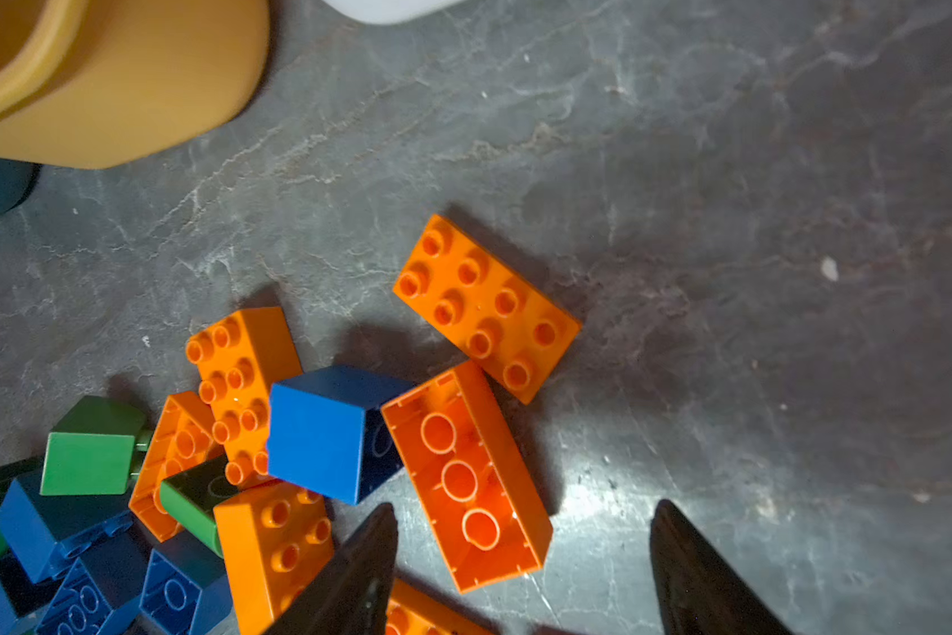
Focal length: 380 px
Which direction, right or left, should a viewer glance to move from the blue brick at (185,603) over to the orange brick at (482,505) in this picture? right
A tight bounding box around the blue brick at (185,603) must grow to also include the orange brick at (482,505). Which side edge has to be pushed outward, the left or right one? right
